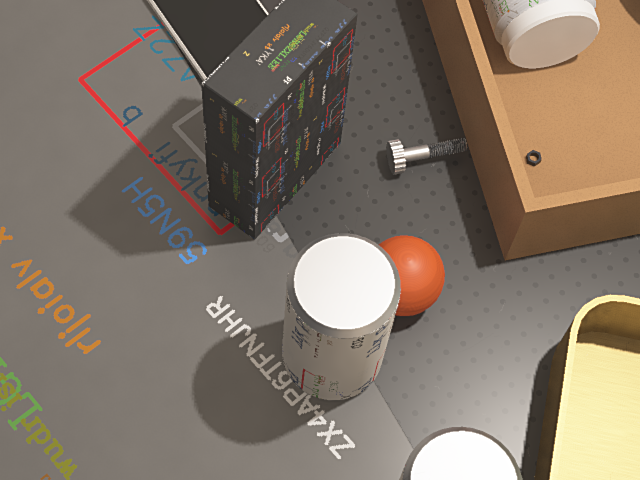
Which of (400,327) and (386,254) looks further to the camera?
(400,327)

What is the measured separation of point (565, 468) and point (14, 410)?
354 mm

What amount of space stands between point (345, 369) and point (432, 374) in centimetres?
9.1

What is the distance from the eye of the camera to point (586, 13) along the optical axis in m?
0.912

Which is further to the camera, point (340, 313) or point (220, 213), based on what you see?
point (220, 213)

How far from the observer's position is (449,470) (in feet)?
2.350

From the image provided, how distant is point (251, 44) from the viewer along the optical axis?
77.7cm

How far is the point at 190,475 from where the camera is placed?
83.2 centimetres

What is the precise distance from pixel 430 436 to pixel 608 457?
176mm

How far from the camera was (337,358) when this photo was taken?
2.559 ft

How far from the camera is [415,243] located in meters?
0.853

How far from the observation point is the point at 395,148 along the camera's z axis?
91.1cm

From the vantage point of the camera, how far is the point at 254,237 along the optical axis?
898 millimetres

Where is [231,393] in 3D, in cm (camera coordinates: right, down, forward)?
(-5.7, 10.0, 85.6)

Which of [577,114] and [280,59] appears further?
[577,114]

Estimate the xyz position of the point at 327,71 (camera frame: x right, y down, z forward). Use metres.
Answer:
(0.005, -0.103, 0.810)

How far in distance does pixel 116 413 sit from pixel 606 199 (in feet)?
1.126
